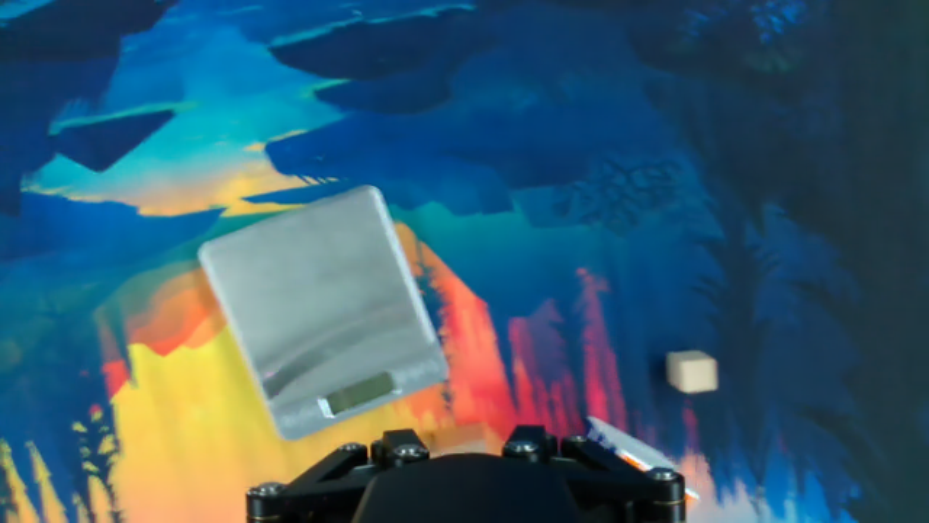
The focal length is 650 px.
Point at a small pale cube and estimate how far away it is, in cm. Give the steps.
Pixel: (691, 365)
Opposite edges: (692, 350), (692, 392)
Size in pixels = 392 - 350 = 42 px
Real size ~ 2.6 cm
Distance = focal length * real size / size in pixels = 650 * 2.6 / 42 = 40.2 cm
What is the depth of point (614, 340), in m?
0.42
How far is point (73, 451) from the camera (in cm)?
39.1
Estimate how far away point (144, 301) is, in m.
0.38
